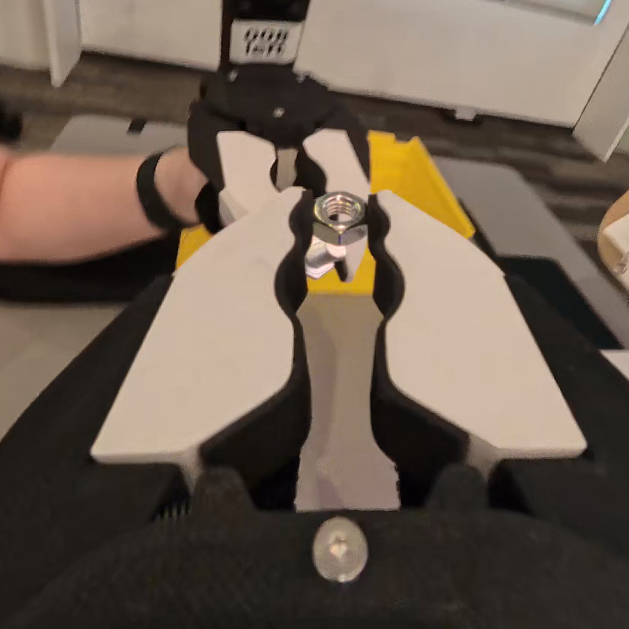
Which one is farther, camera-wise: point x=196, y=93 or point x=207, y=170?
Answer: point x=196, y=93
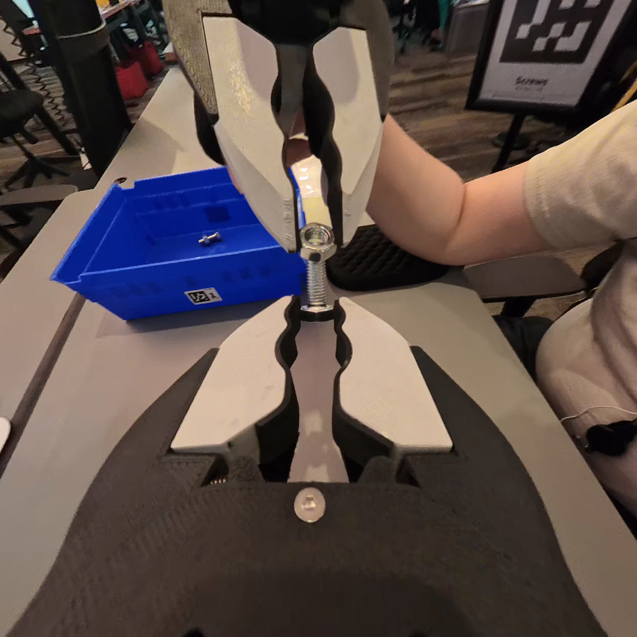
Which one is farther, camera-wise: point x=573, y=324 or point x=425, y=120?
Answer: point x=425, y=120
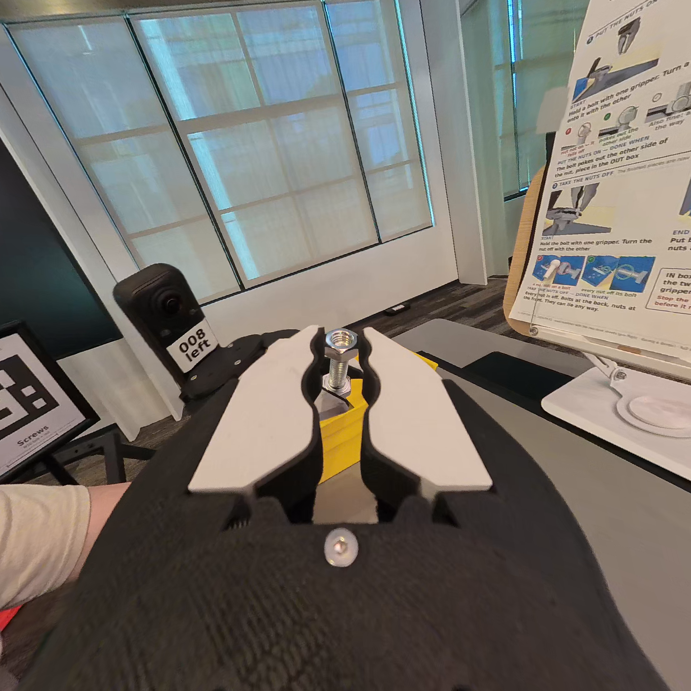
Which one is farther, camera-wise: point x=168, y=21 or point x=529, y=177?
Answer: point x=529, y=177
